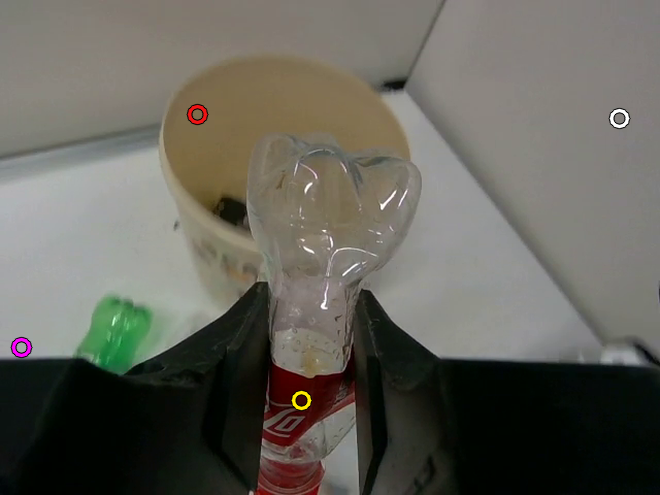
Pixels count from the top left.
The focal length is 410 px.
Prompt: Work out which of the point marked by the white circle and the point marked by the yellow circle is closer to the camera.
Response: the point marked by the yellow circle

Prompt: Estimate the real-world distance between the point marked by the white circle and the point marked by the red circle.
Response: 536 millimeters

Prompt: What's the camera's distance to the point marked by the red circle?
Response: 413 millimeters

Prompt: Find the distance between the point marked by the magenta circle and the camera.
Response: 458 millimeters

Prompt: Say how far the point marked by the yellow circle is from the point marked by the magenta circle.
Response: 482 millimeters

